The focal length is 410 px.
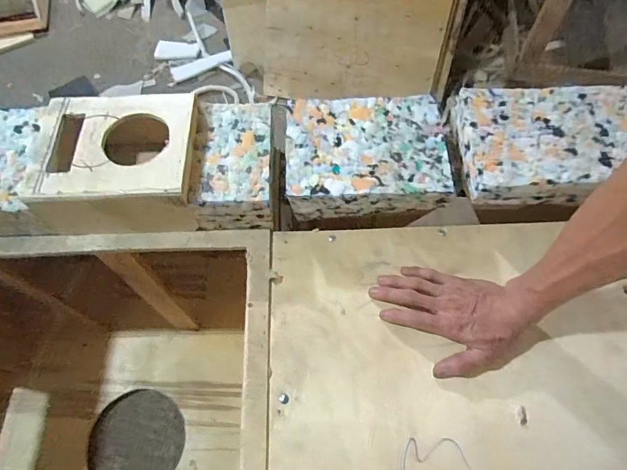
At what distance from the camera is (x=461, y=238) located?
58.9 centimetres

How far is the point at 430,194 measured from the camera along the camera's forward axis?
544 millimetres

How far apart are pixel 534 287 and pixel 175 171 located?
441mm

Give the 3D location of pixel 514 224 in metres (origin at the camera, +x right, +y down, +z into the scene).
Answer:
(0.291, -0.016, 0.600)

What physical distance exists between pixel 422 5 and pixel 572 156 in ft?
2.50

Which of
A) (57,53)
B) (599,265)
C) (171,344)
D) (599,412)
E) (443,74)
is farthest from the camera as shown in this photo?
(57,53)

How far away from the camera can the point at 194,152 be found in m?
0.56

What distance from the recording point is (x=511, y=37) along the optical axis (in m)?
1.29

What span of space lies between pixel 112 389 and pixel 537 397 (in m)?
0.86

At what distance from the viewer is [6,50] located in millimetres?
1511

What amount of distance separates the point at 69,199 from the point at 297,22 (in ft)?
3.19

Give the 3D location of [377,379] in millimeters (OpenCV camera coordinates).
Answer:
(78, 177, 507)

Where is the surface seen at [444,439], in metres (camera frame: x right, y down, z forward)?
(0.150, 0.234, 0.474)

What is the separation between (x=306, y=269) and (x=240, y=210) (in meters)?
0.12

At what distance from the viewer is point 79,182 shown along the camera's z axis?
518 mm

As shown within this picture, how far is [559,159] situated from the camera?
544 millimetres

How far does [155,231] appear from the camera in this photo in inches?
23.30

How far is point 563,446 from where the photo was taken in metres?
0.46

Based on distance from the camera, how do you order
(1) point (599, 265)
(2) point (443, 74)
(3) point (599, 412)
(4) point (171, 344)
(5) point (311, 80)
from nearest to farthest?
(1) point (599, 265) → (3) point (599, 412) → (4) point (171, 344) → (2) point (443, 74) → (5) point (311, 80)

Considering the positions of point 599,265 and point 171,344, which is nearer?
point 599,265

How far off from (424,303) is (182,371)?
0.65 m

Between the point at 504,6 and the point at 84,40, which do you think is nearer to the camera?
the point at 504,6

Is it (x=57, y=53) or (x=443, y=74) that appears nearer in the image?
(x=443, y=74)
